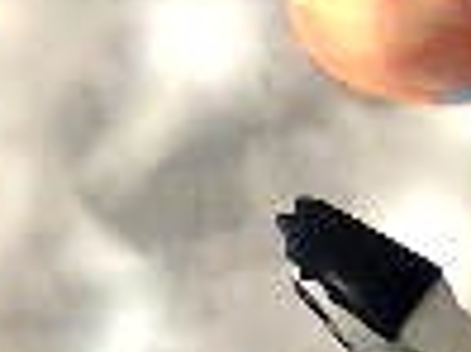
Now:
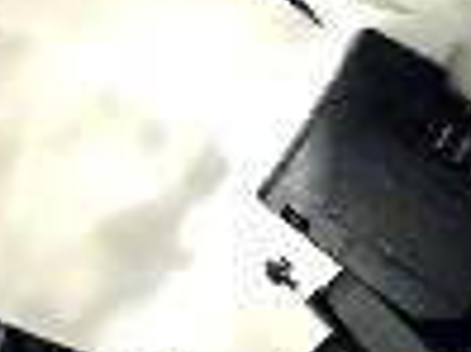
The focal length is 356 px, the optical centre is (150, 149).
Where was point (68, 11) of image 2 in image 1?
out of view
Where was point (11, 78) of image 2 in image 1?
out of view
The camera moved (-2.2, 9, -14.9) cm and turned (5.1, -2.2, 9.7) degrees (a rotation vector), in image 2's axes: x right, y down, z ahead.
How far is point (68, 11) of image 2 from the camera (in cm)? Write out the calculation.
In image 1: out of view, so can't triangulate
Depth by eye ≈ 35.7 cm
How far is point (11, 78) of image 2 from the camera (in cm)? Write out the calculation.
In image 1: out of view, so can't triangulate
Depth by eye ≈ 39.5 cm
